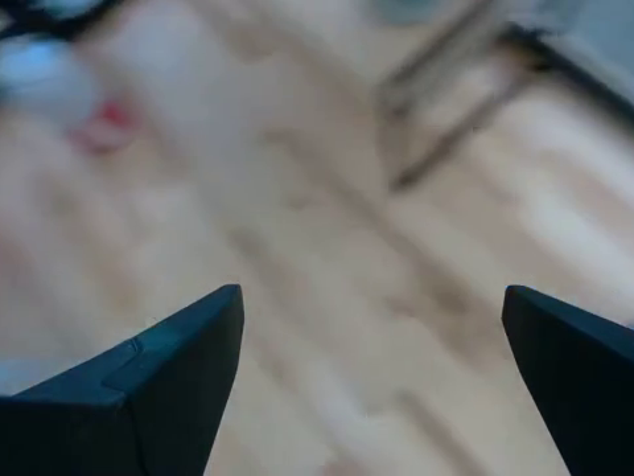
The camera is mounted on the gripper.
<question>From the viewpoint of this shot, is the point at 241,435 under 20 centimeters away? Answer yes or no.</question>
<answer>No.</answer>
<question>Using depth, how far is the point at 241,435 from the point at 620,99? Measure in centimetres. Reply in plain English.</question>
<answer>The distance from the point at 241,435 to the point at 620,99 is 47.1 centimeters.</answer>
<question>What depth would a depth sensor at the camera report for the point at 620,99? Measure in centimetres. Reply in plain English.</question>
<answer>Along the camera's viewing axis, the point at 620,99 is 39.0 centimeters out.</answer>
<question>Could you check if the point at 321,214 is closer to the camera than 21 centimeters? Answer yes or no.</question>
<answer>No.</answer>
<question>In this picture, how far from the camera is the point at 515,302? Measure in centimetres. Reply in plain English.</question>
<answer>In camera coordinates, the point at 515,302 has a depth of 10.0 centimeters.</answer>
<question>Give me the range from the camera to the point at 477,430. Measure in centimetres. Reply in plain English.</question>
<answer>The distance from the camera to the point at 477,430 comes out to 35.2 centimeters.</answer>
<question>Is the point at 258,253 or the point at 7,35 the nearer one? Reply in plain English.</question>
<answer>Between the point at 258,253 and the point at 7,35, the one that comes first in depth is the point at 258,253.</answer>
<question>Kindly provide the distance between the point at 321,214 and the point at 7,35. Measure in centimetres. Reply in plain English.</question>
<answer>A string stretched from the point at 321,214 to the point at 7,35 would measure 48.2 centimeters.</answer>
